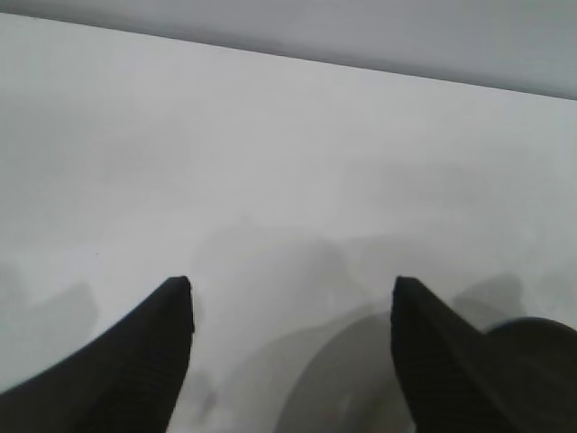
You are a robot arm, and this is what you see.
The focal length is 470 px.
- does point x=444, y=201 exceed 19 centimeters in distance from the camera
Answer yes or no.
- yes
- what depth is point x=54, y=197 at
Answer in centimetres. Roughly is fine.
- 25 centimeters
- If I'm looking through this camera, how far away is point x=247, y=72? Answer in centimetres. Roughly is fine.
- 34 centimeters
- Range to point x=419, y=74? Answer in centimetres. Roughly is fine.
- 47 centimeters
